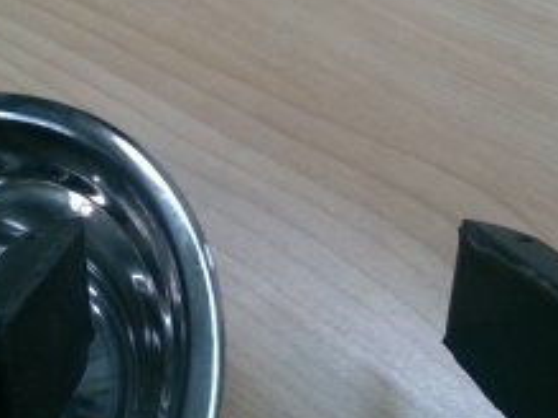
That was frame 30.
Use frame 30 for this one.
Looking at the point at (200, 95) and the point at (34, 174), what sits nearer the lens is the point at (34, 174).
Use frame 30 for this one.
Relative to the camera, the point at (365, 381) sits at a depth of 14.2 centimeters.
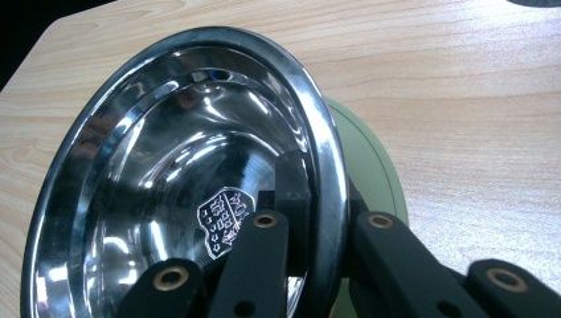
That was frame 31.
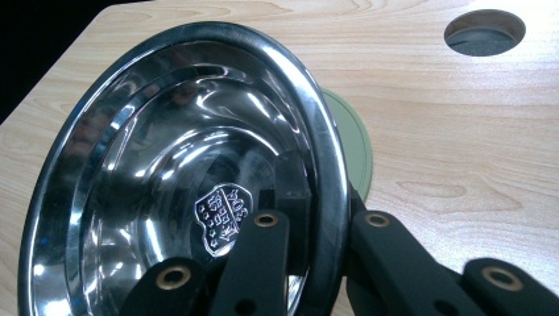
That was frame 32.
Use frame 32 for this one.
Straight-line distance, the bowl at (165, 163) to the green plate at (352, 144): 12.2 centimeters.
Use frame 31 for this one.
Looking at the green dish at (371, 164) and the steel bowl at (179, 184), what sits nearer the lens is the green dish.
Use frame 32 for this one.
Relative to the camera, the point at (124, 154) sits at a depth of 17.3 centimeters.
